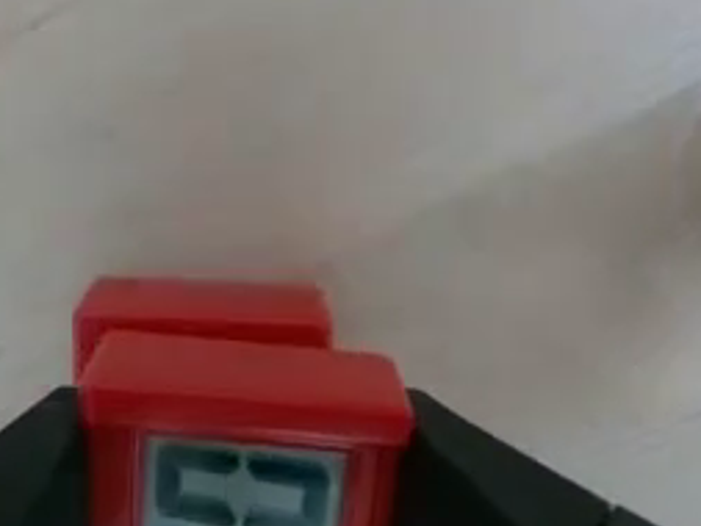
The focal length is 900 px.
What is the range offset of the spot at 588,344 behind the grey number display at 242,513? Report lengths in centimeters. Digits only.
4.1
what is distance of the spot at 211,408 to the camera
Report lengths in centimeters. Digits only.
9.3
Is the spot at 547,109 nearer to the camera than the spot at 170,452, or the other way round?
spot at 170,452
